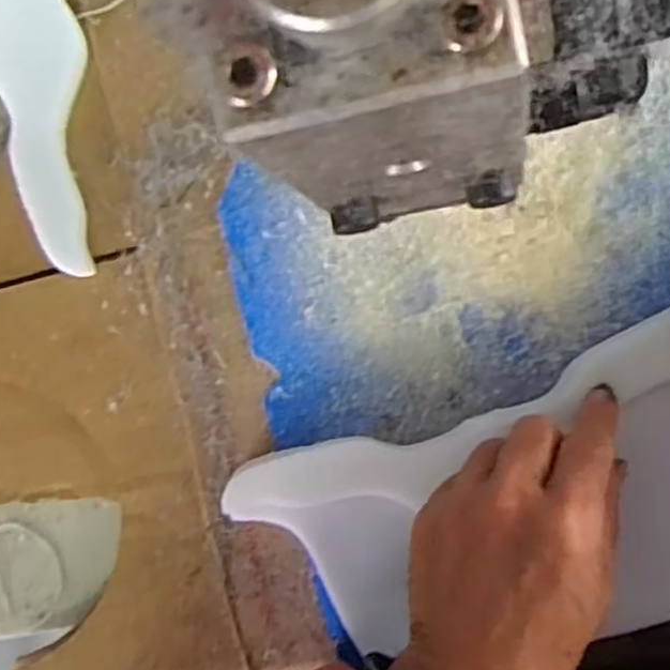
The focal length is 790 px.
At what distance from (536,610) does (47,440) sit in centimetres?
27.8

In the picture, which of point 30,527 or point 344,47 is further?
point 30,527

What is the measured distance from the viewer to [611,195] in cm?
37.9

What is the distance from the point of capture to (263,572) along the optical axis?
1.359ft

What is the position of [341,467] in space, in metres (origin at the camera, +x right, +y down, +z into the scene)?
(0.004, 0.066, 0.389)

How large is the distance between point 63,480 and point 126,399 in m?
0.062

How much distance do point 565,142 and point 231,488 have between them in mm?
239

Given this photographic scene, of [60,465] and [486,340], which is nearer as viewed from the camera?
[486,340]

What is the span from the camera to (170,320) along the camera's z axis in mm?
425

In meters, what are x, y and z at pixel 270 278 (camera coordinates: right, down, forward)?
(-0.033, -0.029, 0.410)

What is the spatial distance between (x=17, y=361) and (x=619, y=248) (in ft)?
1.043

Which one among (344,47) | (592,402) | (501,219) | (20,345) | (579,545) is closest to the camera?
(344,47)

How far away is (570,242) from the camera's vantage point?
379 millimetres

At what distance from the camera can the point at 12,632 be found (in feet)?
1.478

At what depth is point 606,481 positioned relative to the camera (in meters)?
0.317

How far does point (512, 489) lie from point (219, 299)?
190 millimetres

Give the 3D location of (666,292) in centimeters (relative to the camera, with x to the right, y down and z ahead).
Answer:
(16.2, -2.1, 37.7)

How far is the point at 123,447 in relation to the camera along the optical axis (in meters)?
0.425

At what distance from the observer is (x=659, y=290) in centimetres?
37.7

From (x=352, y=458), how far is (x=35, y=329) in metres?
0.185

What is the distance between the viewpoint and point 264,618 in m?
0.411

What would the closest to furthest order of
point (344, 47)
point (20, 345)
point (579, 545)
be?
point (344, 47) → point (579, 545) → point (20, 345)

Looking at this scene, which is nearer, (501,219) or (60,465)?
(501,219)
